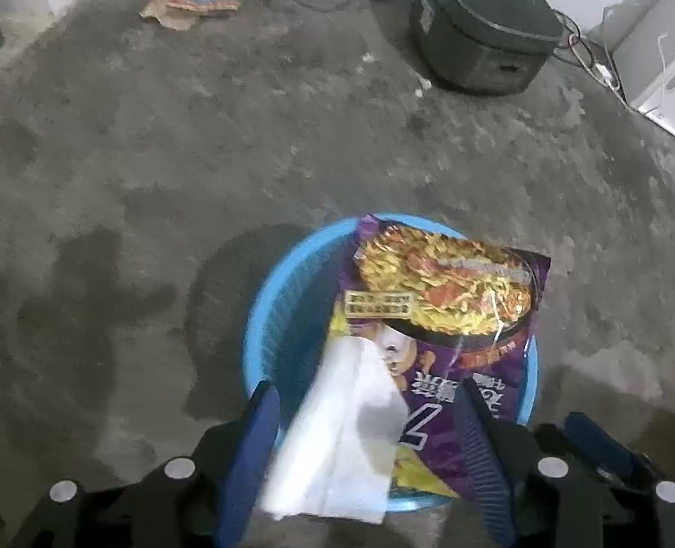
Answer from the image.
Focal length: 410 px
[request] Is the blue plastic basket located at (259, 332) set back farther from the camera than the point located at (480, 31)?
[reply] No.
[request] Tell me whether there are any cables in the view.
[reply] Yes, near the top right.
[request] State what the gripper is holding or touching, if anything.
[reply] Nothing clearly held; the jaws are open.
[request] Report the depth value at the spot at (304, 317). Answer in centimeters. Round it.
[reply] It's about 38 centimetres away.
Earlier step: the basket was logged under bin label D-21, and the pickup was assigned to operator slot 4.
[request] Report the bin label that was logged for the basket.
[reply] D-21
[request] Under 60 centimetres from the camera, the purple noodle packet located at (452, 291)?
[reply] Yes.
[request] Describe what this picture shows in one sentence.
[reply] A two-fingered gripper is above a blue plastic basket holding a purple food packet and a folded white tissue or paper, on a worn grey floor with a dark container and some cables in the background.
